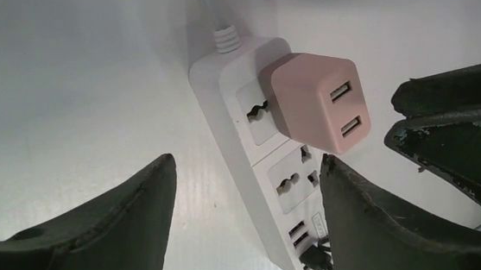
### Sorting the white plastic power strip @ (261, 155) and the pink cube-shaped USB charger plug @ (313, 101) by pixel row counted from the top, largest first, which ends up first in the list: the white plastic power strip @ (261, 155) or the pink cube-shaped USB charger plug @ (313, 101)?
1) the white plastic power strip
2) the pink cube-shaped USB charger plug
1

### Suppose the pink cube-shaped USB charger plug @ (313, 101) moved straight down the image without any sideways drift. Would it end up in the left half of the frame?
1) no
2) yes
1

